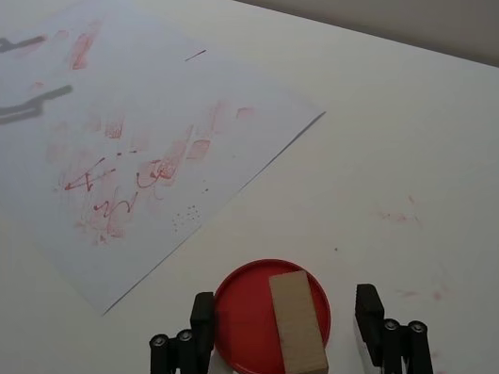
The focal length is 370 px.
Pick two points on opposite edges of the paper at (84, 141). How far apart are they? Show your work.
True span: about 20.5 cm
Endpoints: (9, 211), (195, 41)
Apparent span = sqrt((195 - 9)^2 + (211 - 41)^2) = 252 px
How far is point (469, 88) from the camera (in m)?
0.298
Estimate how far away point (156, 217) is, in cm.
24.4
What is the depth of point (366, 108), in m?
0.290
